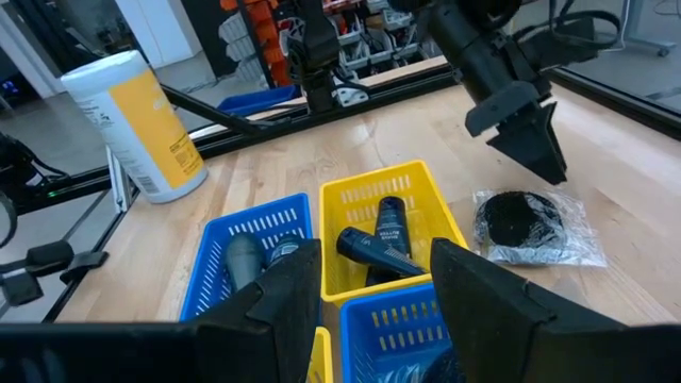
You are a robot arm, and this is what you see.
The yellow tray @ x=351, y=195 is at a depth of 36.9 cm.
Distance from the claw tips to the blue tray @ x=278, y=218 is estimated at 27.2 cm.
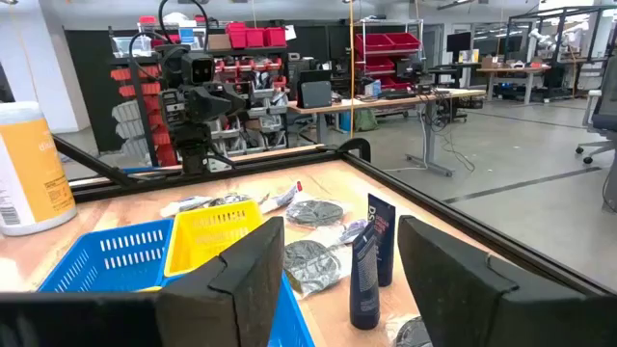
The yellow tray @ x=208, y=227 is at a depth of 44.3 cm.
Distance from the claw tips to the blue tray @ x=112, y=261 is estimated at 41.1 cm.
